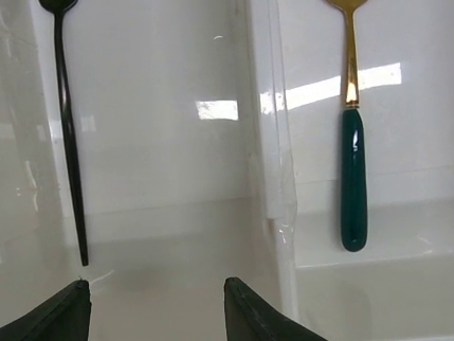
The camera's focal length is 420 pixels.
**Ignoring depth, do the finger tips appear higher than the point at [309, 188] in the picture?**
Nope.

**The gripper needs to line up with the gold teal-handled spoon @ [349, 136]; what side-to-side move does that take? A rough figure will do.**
11 cm right, more or less.

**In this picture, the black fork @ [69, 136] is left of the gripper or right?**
Hmm, left.

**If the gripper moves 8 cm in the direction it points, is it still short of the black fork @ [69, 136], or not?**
yep

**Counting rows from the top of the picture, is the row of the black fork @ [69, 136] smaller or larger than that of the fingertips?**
The row number is smaller for the black fork @ [69, 136].

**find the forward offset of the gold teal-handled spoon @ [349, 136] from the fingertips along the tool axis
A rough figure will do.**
11 cm.

